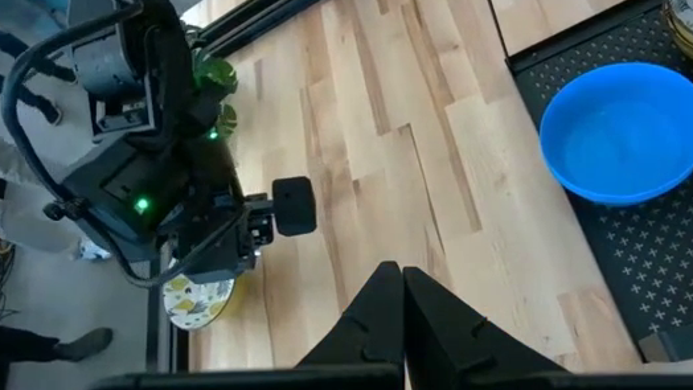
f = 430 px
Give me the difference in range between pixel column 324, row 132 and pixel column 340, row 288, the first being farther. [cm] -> 9.0 cm more distance.
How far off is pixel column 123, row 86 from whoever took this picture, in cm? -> Pixel column 123, row 86 sits about 30.4 cm away.
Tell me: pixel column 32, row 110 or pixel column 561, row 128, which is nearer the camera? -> Pixel column 561, row 128 is in front.
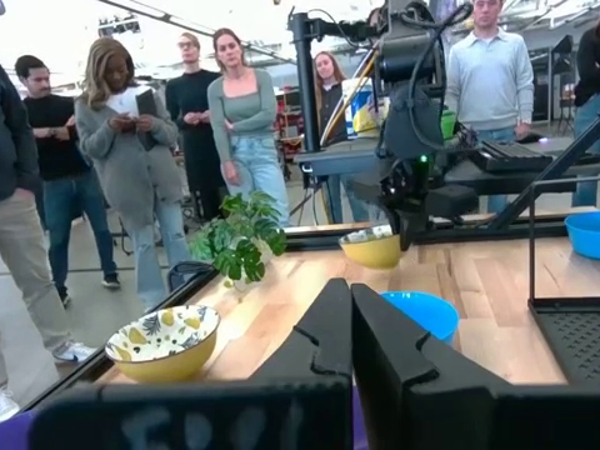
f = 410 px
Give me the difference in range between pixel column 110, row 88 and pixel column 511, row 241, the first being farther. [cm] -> 143.1 cm more distance.
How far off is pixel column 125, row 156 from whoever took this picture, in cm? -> Pixel column 125, row 156 sits about 225.6 cm away.
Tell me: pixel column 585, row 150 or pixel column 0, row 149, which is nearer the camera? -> Pixel column 585, row 150 is in front.
